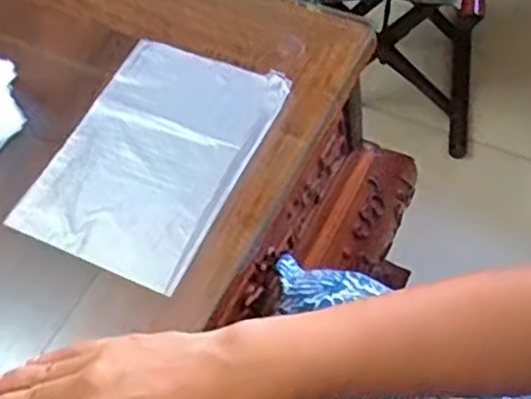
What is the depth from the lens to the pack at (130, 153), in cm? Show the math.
Opposite edges: (210, 58), (88, 263)
Real size parallel to the image plane ≈ 18.7 cm
Size in pixels = √((210 − 88)² + (263 − 58)²) = 239 px
Focal length ≈ 720 px
Depth = focal length × real size ÷ size in pixels = 720 × 18.7 ÷ 239 = 56.3 cm
